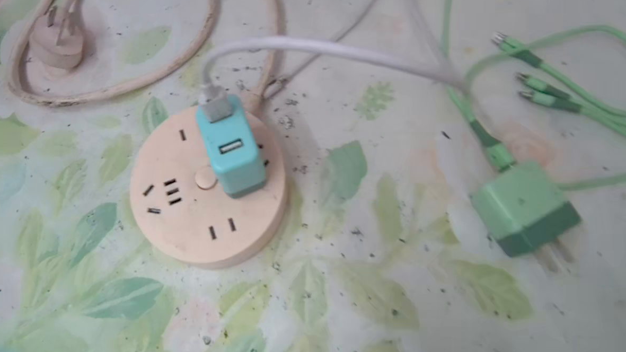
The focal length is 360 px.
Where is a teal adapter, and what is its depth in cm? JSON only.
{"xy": [233, 151], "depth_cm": 18.3}
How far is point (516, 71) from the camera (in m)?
0.268
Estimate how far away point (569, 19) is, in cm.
27.9
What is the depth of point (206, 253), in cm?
21.4
